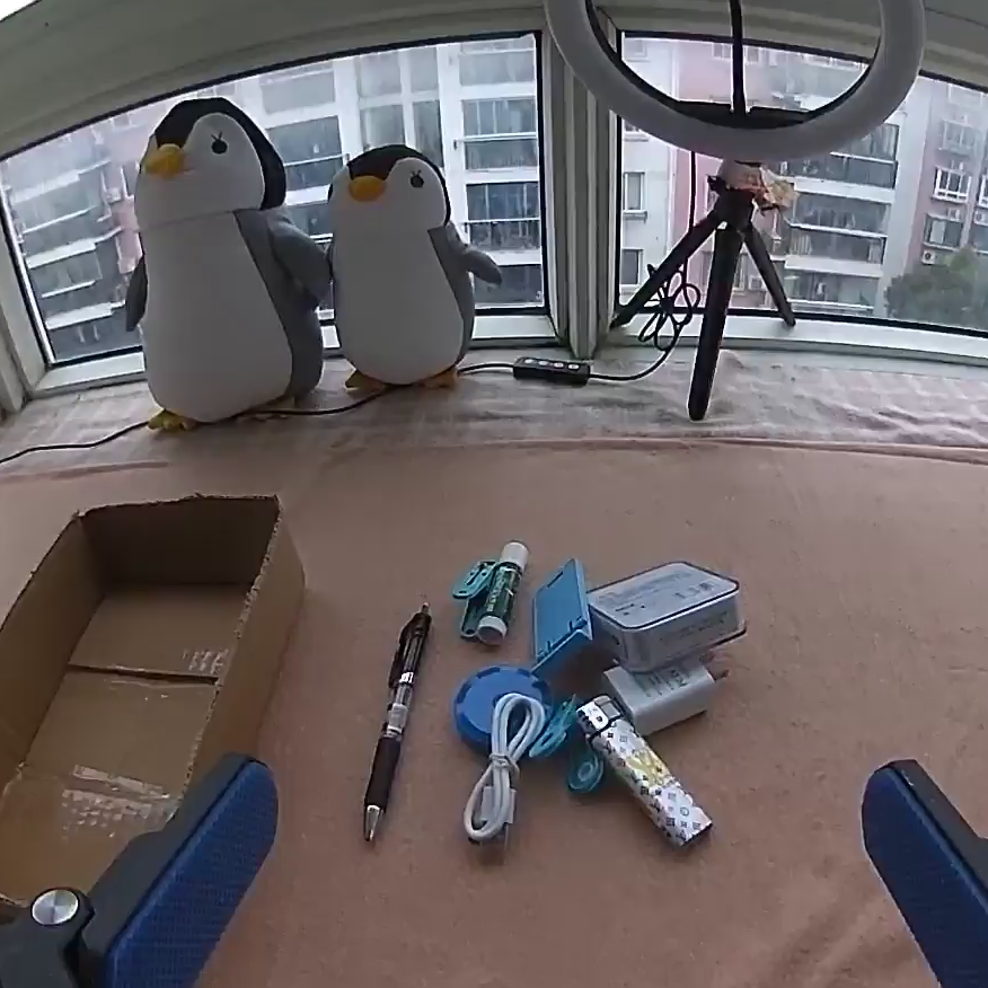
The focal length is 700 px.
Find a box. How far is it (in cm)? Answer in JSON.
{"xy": [665, 614], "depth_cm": 33.2}
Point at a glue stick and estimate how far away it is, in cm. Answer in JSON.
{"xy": [496, 609], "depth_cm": 38.6}
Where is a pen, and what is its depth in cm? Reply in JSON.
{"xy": [415, 629], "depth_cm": 38.0}
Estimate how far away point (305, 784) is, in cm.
31.6
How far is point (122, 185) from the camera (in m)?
0.558
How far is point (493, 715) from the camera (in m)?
0.320
